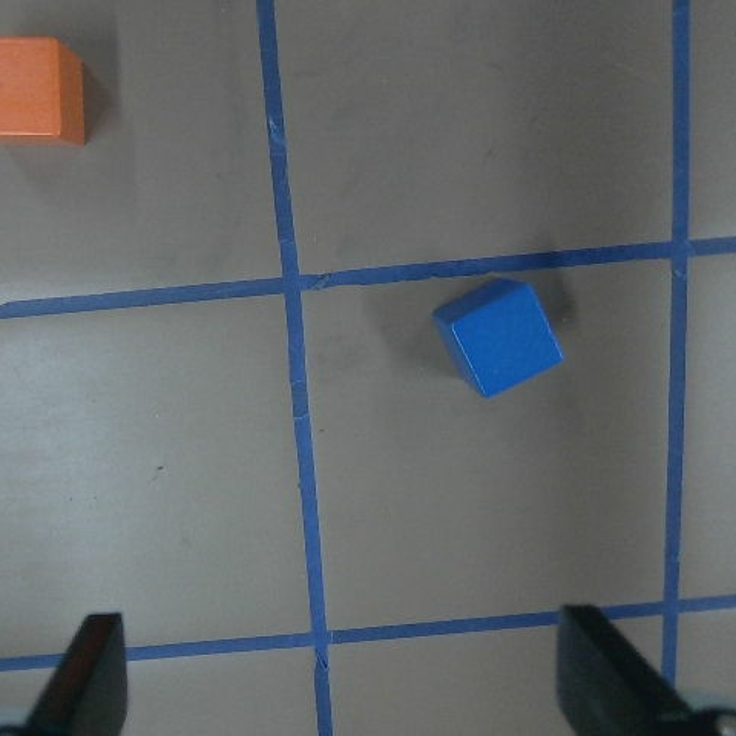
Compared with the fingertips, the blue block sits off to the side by 4.1 inches right.
